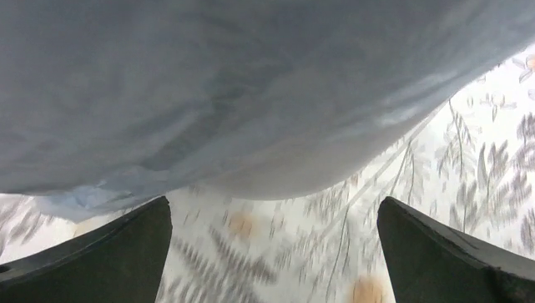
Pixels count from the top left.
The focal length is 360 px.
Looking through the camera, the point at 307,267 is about 20.0 centimetres away.
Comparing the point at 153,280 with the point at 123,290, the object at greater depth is the point at 153,280.
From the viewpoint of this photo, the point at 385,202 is 14.1 centimetres away.
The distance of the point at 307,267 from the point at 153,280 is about 9.8 centimetres.
